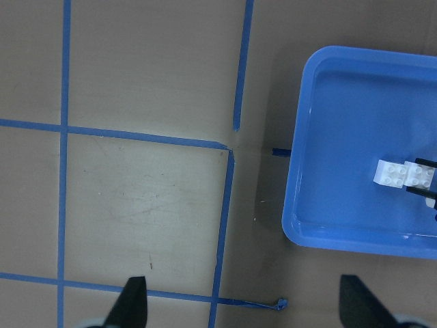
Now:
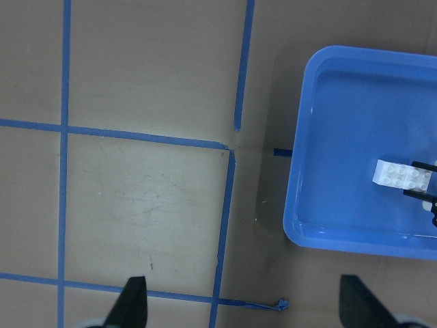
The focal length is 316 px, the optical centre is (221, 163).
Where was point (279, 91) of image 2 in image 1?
[278, 91]
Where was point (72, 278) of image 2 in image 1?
[72, 278]
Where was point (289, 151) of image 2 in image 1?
[288, 151]
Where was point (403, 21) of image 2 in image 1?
[401, 21]
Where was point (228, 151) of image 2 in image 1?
[227, 151]
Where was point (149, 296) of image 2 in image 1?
[148, 296]
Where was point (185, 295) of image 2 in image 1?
[184, 295]
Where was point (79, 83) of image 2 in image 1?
[79, 83]
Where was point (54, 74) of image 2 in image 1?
[54, 74]
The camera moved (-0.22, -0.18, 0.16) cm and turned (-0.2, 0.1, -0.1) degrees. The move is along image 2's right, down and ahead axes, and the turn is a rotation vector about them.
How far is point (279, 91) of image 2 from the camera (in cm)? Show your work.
Match in image 1: (278, 91)
Lens distortion: small
Without the rotation = (278, 91) rotated by (0.2, -0.1, 0.1) degrees = (278, 90)
Shift in x = 278 − 279 = -1 px, too small to triangulate
Depth ≈ 43.2 cm
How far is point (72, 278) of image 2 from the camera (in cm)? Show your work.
Match in image 1: (72, 278)
Lens distortion: small
Without the rotation = (72, 278) rotated by (0.2, -0.1, 0.1) degrees = (71, 277)
Shift in x = 71 − 72 = -1 px, too small to triangulate
Depth ≈ 48.9 cm
